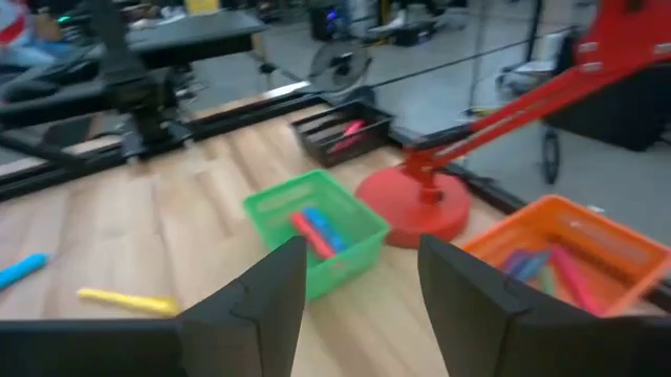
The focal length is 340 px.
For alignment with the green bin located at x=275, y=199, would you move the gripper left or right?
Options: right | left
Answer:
left
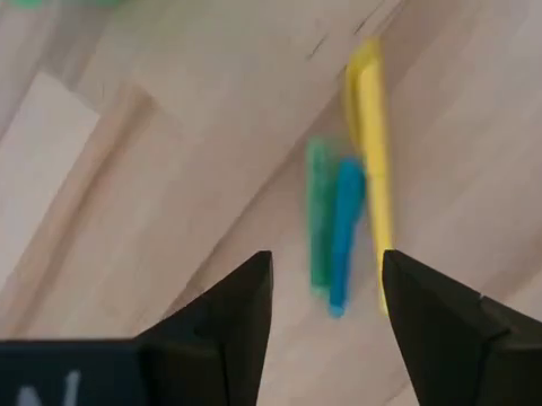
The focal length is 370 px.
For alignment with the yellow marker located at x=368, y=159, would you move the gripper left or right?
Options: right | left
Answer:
right
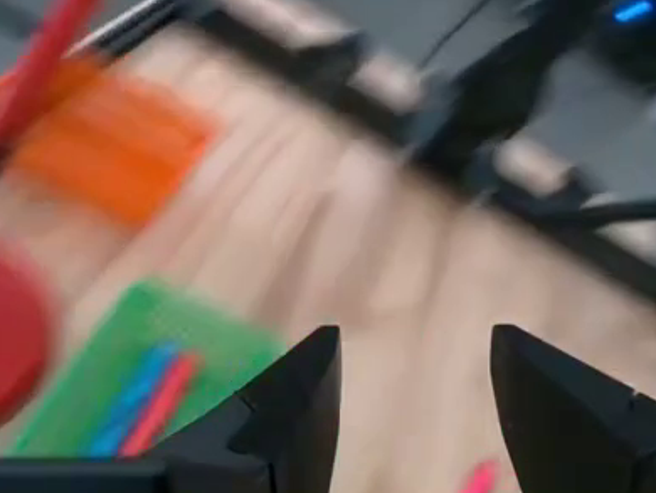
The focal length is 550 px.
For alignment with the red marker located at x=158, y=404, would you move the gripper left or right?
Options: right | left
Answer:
left
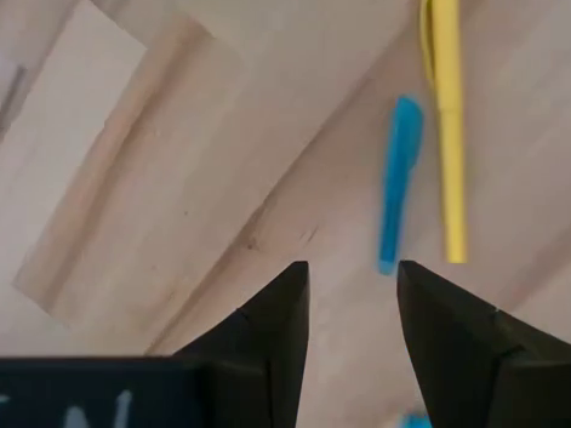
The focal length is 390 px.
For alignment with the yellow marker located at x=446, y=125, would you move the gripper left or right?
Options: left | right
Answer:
right
